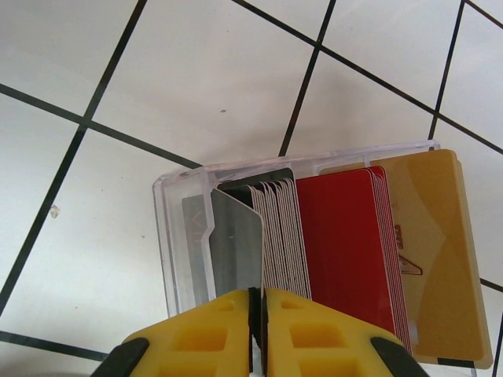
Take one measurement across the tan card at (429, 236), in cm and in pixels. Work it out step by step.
Real span ≈ 8.5 cm
Edges: (414, 154), (453, 359)
Span in the image = √((453 - 414)² + (359 - 154)²) = 209 px
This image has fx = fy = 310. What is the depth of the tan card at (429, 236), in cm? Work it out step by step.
Depth = focal length × real span / span in the image = 310 × 8.5 / 209 = 12.6 cm
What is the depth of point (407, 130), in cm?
20.9
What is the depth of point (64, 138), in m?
0.14
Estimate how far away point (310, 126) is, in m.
0.19
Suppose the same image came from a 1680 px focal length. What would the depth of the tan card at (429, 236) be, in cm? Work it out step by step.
Depth = focal length × real span / span in the image = 1680 × 8.5 / 209 = 68.3 cm
